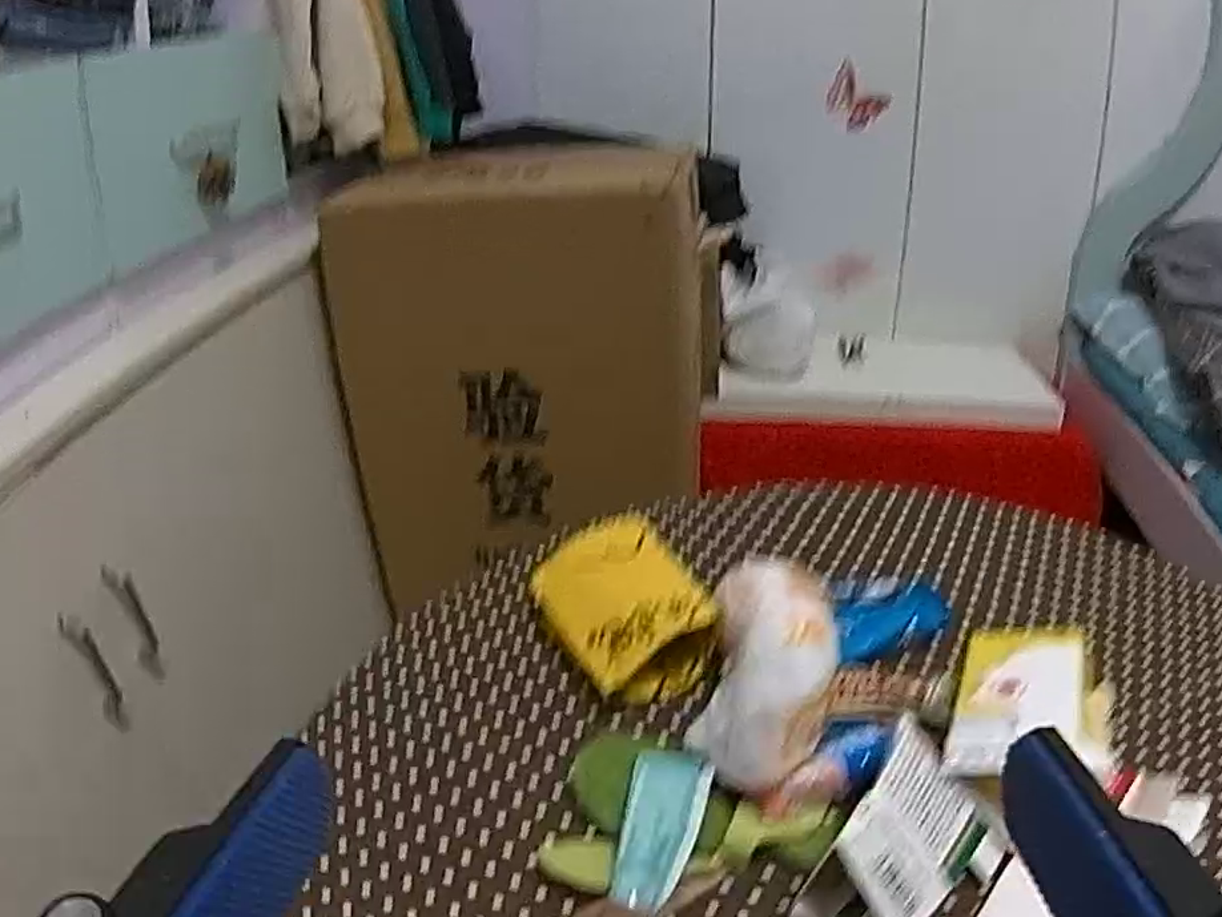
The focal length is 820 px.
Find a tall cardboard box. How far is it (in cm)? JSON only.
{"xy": [510, 365], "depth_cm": 96.0}
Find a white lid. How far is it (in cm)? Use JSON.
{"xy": [896, 386], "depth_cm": 142.8}
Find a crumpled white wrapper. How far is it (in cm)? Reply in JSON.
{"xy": [767, 672], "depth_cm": 30.6}
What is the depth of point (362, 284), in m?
0.910
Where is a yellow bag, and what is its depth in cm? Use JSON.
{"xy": [622, 622], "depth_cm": 37.0}
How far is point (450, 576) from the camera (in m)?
1.145
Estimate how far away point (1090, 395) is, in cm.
146.0
